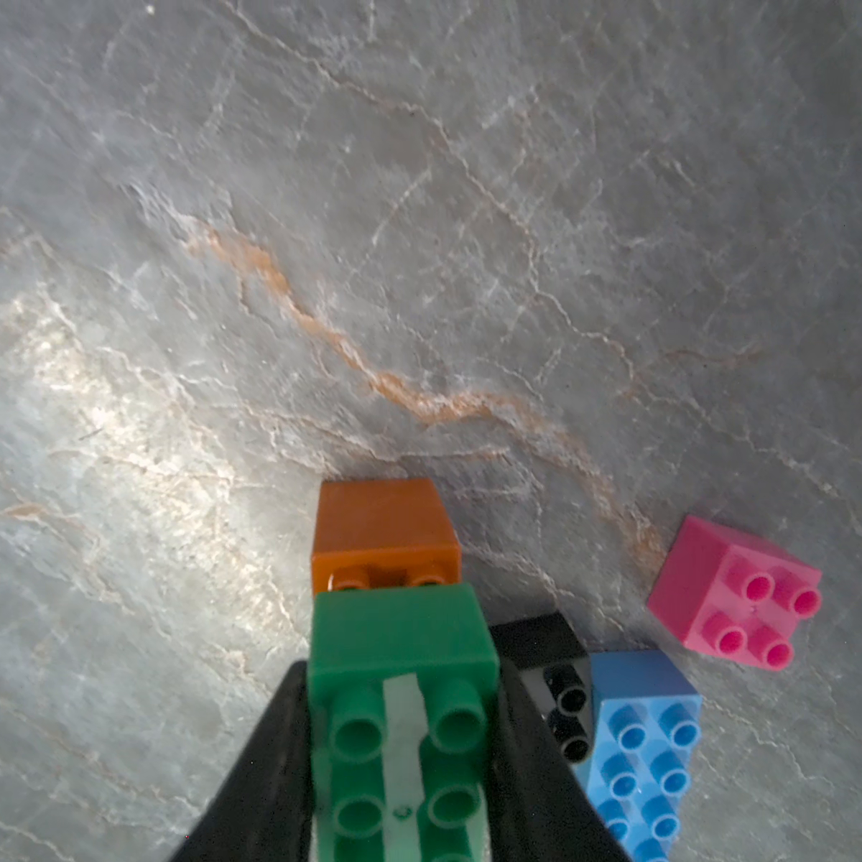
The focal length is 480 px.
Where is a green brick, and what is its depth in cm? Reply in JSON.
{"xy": [406, 630], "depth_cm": 7.8}
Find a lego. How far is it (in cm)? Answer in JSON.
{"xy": [732, 597], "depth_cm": 13.6}
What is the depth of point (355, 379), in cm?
12.9
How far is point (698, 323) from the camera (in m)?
0.135
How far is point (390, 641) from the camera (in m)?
0.076
